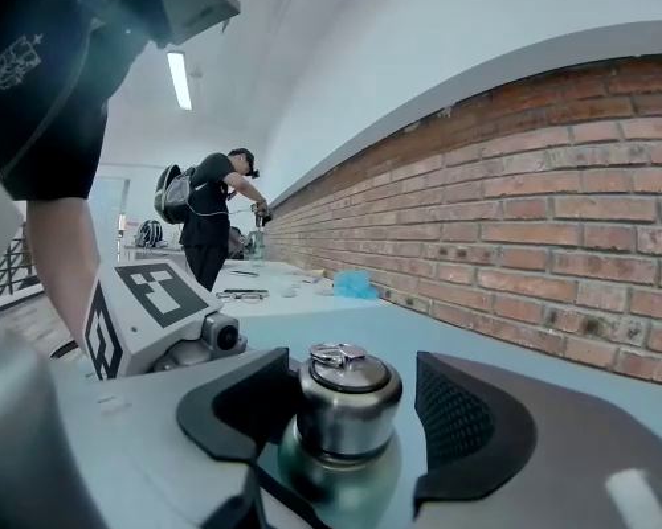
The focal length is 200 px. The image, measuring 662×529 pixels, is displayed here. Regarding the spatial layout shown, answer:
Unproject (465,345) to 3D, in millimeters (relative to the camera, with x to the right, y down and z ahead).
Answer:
(290, 182, 365)

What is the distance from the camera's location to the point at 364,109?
2.145ft

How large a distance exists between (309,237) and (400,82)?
1.130 meters

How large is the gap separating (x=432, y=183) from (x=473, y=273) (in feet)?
0.999

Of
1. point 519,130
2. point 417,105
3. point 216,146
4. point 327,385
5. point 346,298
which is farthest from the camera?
point 216,146

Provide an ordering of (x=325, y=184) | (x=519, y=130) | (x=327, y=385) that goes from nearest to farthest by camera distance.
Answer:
(x=327, y=385) → (x=519, y=130) → (x=325, y=184)

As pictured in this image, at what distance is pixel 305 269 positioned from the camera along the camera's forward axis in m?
1.511

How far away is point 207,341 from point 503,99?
0.736 m

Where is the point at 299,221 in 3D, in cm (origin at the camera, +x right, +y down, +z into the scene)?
(-26.7, -36.5, 168.4)

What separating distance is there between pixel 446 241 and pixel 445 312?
20.4 centimetres

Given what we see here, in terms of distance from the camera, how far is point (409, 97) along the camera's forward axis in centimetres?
45.3

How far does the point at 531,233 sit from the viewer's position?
0.306m

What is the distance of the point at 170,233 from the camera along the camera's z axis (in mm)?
2363

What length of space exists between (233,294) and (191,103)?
366.1cm

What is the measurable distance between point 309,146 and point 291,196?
80.7 cm

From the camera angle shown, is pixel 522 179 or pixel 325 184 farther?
pixel 325 184

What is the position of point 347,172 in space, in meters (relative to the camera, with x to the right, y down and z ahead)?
(0.082, -0.493, 1.011)

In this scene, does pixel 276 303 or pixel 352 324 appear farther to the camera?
pixel 276 303

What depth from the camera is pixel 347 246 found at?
98.7 centimetres

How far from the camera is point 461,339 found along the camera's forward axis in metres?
0.396

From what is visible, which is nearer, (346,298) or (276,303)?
(276,303)

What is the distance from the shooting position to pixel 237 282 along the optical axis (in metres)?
0.847

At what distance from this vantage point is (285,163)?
68.34 inches
